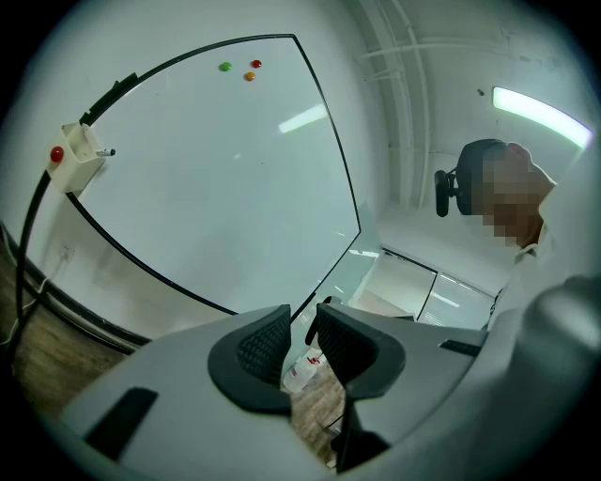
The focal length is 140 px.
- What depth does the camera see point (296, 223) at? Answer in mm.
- 607 mm
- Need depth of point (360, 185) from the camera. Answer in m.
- 1.550 m
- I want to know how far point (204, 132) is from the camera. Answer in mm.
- 281 mm
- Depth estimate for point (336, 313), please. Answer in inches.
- 3.3 in
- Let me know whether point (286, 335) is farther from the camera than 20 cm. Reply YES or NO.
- NO
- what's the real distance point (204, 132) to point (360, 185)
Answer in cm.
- 161.8 cm
